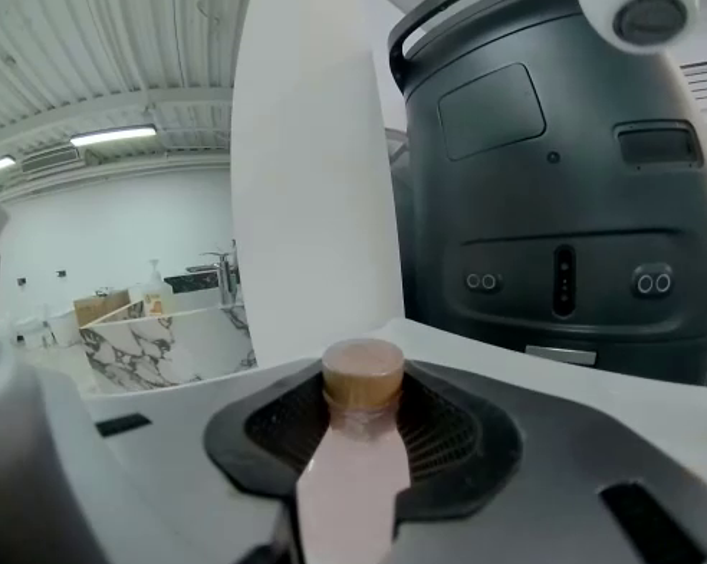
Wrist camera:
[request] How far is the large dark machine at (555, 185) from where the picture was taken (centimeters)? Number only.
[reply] 18.5
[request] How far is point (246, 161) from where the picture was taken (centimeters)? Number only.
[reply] 22.7
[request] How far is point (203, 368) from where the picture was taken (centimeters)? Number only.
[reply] 48.0
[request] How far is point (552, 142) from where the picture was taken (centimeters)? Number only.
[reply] 17.1
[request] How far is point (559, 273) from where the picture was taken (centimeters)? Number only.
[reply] 20.6
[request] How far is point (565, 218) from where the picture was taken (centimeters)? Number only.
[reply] 18.7
